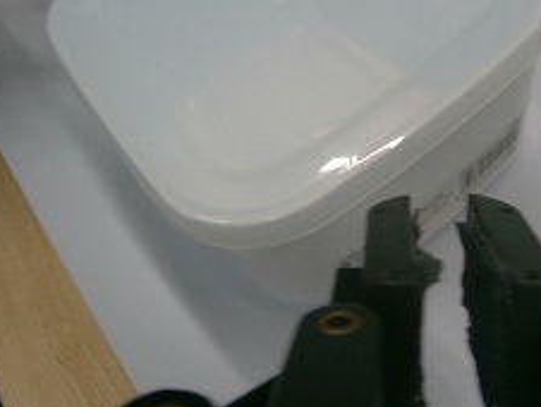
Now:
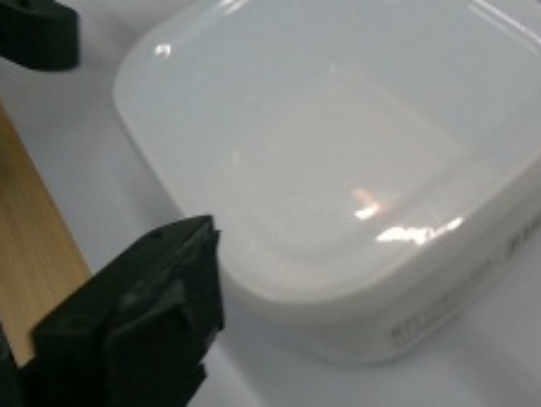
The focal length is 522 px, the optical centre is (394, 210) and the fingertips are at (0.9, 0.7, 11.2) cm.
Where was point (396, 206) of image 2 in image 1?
[335, 130]
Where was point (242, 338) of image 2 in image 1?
[191, 274]
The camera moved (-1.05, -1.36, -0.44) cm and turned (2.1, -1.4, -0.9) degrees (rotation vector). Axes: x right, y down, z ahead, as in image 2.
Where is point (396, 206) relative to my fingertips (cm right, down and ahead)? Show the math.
Same point in image 1: (335, 130)
Lens distortion: small
Without the rotation = (335, 130) rotated by (-2.1, 1.4, 0.9) degrees = (349, 149)
Parallax in y = 149 - 206 = -57 px
Pixels from centre = 149 - 210 = -61 px
Depth = (focal length * move down - pixels from centre * move ahead) / parallax = (522 * (-1.36) - (-61) * (-0.44)) / (-57) = (-709.92 - 26.84) / (-57) = -736.76 / (-57) = 12.9 cm
Right of the camera = (x - centre x) * depth / focal length = (396 - 394) * 12.9 / 522 = 0.0 cm
Down from the camera = (y - centre y) * depth / focal length = (206 - 210) * 12.9 / 522 = -0.1 cm
From the fingertips = (right, down, depth) - fingertips = (0.0, -0.1, 12.9) - (0.9, 0.7, 11.2) = (-0.9, -0.8, 1.7) cm
Between the fingers? no
